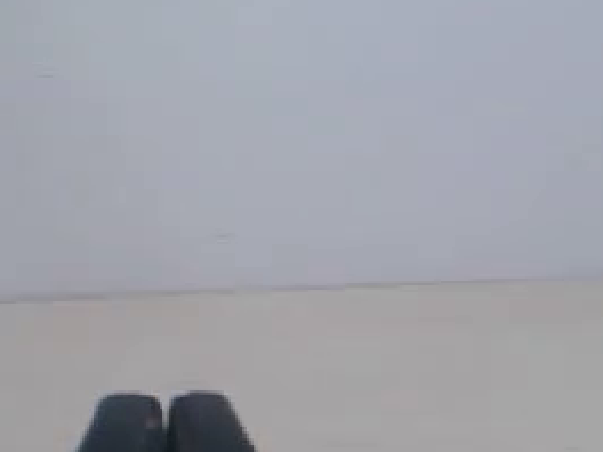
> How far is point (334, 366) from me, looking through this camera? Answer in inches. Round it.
25
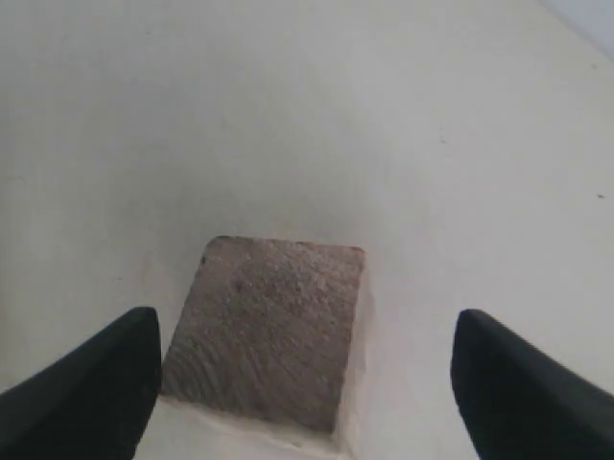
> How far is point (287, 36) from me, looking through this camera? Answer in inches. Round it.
11
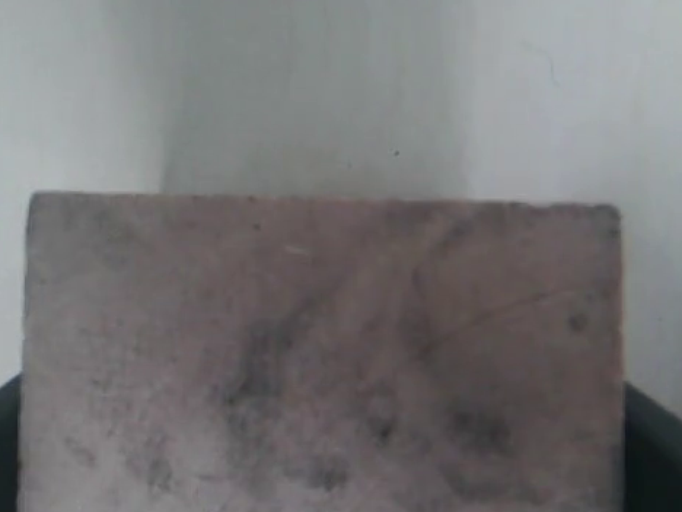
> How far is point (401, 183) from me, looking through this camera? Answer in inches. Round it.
7
